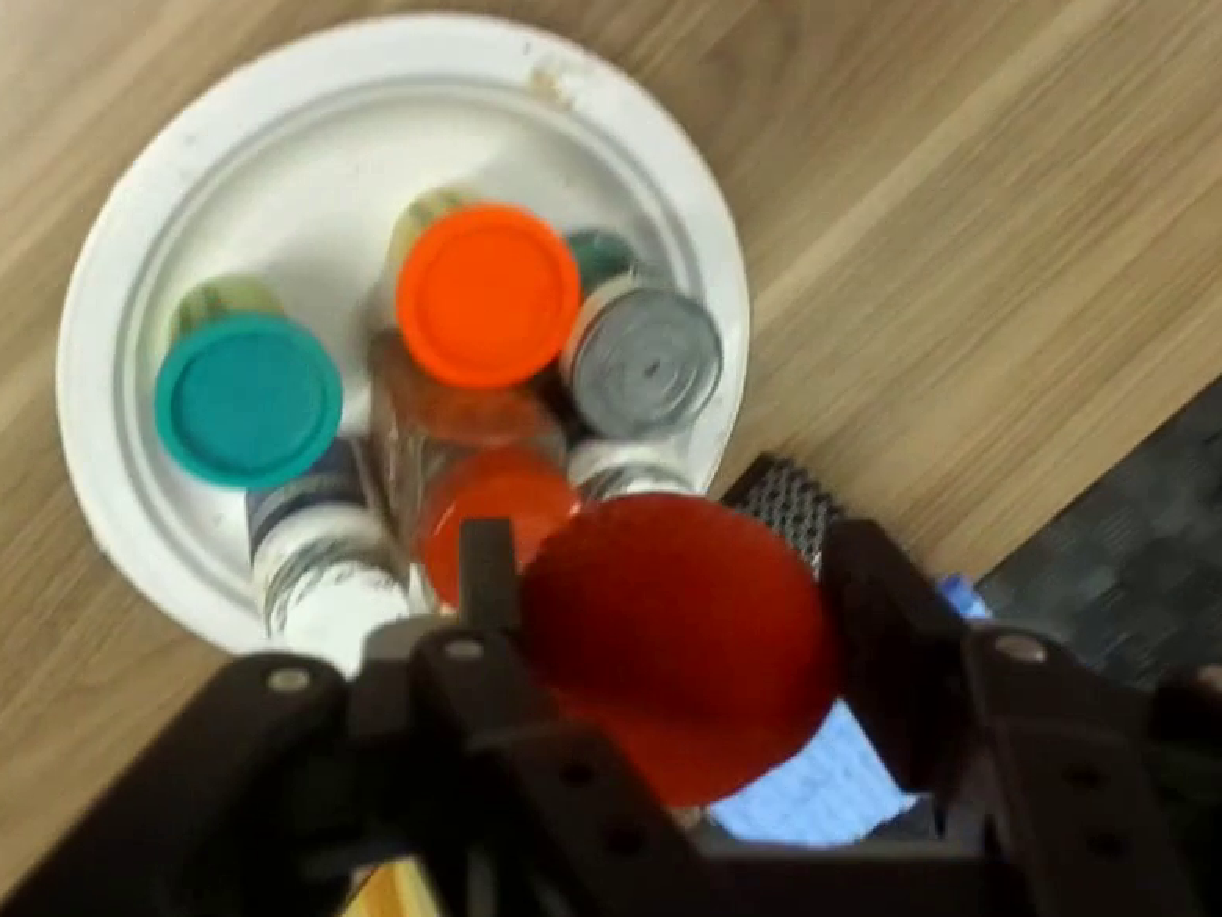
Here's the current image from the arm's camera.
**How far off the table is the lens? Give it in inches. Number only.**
13.7

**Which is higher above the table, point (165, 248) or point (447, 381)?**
point (447, 381)

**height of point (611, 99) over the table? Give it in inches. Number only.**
0.8

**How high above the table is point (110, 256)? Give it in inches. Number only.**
0.8

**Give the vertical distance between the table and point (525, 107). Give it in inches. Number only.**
0.6

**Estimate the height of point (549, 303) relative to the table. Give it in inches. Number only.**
2.3

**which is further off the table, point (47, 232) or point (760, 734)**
point (760, 734)

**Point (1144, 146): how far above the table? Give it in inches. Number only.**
0.0

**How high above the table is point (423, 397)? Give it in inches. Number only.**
2.4

